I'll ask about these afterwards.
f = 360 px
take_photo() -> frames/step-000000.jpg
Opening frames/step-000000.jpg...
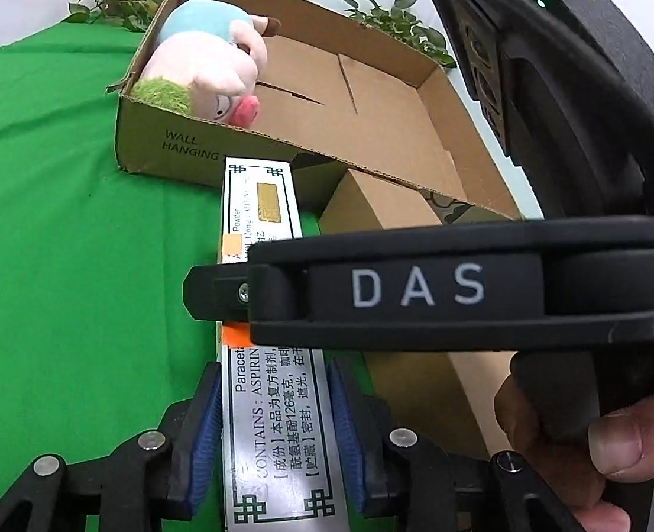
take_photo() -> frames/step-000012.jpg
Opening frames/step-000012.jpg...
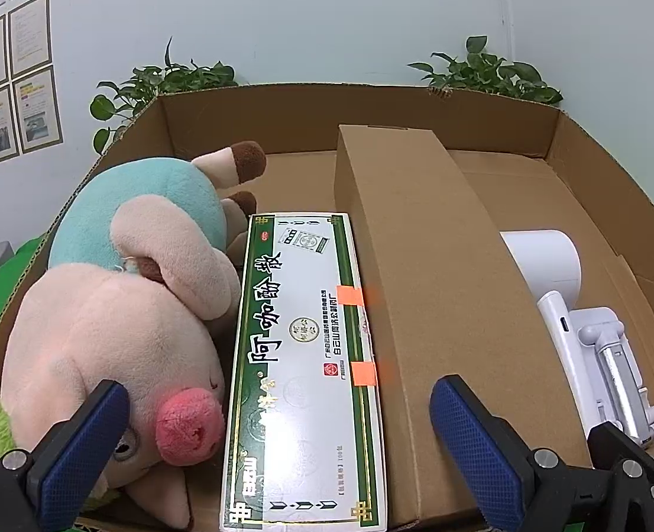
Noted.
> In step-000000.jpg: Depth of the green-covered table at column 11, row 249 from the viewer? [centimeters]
That's 16.7 centimetres.
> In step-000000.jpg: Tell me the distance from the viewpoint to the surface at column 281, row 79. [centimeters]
The depth is 43.7 centimetres.
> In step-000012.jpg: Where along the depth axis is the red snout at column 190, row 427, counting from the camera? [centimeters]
Somewhere near 11.4 centimetres.
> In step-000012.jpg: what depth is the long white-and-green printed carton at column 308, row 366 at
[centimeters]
It's about 15.5 centimetres away.
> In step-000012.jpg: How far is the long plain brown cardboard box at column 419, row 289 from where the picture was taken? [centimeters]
Estimated at 16.3 centimetres.
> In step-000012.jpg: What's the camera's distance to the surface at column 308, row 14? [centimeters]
98.8 centimetres or so.
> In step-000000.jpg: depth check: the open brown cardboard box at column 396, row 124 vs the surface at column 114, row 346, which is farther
It would be the open brown cardboard box at column 396, row 124.
